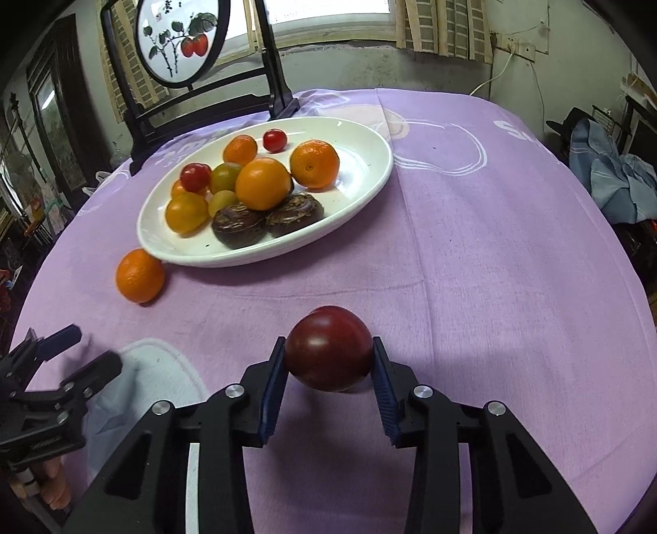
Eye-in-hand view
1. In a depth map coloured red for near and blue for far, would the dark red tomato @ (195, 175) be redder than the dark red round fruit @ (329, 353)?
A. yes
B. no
B.
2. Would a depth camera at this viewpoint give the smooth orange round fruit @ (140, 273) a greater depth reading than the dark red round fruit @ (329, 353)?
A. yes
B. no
A.
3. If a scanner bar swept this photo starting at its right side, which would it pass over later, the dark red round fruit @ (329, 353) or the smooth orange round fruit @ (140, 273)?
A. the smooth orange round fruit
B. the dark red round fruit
A.
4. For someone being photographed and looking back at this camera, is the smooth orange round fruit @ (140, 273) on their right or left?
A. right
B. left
A.
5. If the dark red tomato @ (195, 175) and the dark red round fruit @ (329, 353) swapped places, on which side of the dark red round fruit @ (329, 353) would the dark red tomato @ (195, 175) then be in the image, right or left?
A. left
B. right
B.
